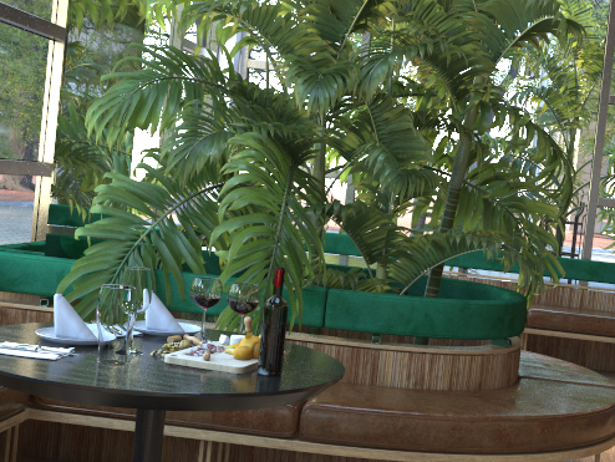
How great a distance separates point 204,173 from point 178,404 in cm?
240

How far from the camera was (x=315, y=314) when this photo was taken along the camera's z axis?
15.0ft

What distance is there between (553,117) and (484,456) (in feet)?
16.4

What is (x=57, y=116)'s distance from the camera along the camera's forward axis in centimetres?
486

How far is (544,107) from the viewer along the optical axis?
28.4 ft

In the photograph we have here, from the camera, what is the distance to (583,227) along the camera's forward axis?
28.3ft

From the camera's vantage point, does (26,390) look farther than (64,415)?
No

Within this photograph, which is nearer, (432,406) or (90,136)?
(432,406)

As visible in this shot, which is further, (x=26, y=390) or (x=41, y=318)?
(x=41, y=318)

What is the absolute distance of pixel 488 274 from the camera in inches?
346

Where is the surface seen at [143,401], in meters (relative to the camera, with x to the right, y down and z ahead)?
(-0.40, 0.42, 2.76)

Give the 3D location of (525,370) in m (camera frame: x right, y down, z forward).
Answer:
(1.05, 0.67, 5.25)

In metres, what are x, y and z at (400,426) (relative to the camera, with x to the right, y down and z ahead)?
(0.35, 0.72, 4.09)

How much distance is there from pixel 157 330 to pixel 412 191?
1.35 metres

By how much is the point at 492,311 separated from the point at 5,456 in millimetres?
2029

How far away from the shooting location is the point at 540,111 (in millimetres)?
8659

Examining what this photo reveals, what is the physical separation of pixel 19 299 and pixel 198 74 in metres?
1.27

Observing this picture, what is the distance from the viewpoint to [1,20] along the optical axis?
16.0 ft

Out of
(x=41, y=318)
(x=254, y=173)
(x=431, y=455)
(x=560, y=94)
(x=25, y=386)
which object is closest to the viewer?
(x=25, y=386)

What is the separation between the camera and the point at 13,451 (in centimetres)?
442

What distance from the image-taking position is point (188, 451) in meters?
4.70

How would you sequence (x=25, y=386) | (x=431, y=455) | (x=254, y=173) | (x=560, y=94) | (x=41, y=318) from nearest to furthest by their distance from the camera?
(x=25, y=386)
(x=431, y=455)
(x=254, y=173)
(x=41, y=318)
(x=560, y=94)

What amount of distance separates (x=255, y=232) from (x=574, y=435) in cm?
149
